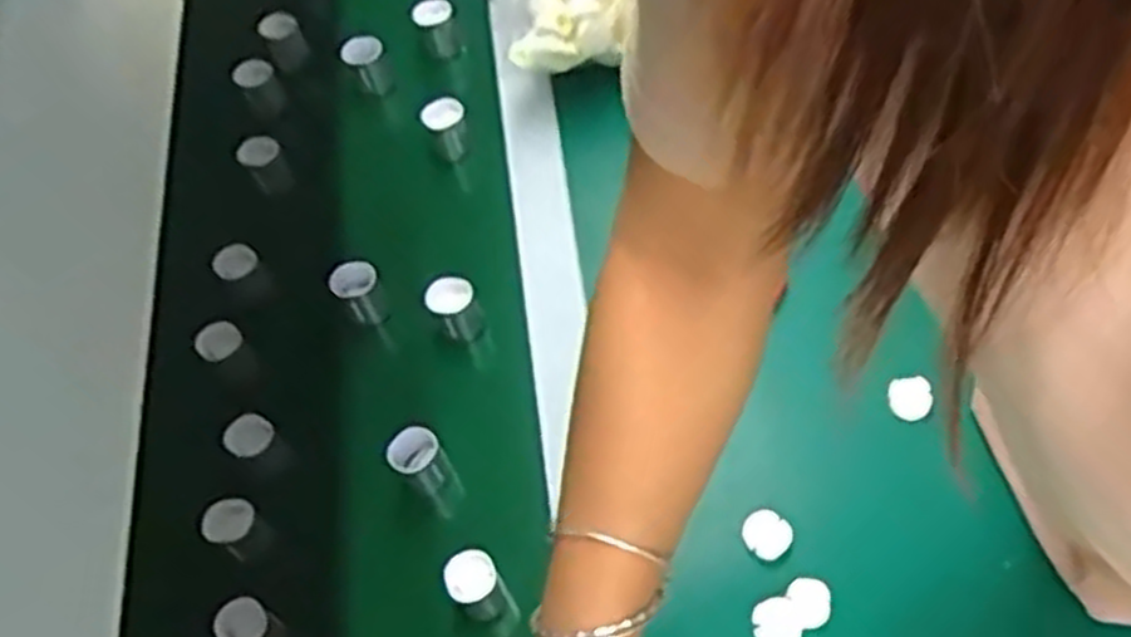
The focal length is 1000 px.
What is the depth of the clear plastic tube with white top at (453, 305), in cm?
68.1
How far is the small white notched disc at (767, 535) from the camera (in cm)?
59.3
